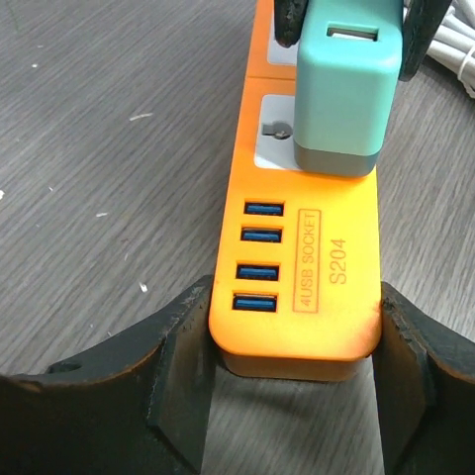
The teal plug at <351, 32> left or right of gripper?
Right
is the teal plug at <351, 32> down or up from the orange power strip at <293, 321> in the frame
Up
